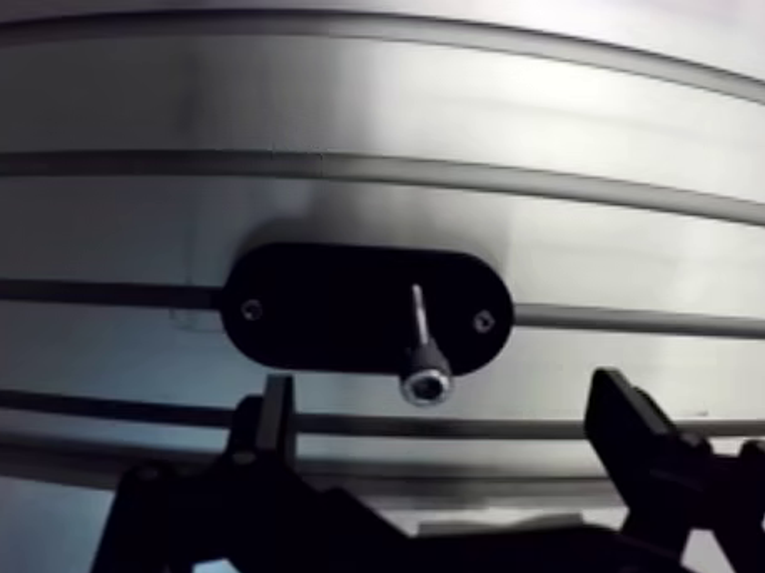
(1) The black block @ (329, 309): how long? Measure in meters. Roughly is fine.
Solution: 0.11 meters
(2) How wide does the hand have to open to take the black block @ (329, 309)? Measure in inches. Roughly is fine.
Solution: 2 inches
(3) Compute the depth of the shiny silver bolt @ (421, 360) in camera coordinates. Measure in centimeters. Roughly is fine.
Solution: 19 centimeters
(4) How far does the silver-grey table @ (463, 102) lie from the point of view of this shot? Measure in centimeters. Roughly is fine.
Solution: 21 centimeters
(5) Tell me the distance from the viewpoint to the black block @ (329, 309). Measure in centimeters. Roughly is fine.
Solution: 22 centimeters
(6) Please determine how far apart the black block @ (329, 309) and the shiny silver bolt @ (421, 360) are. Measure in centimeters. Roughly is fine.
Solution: 4 centimeters
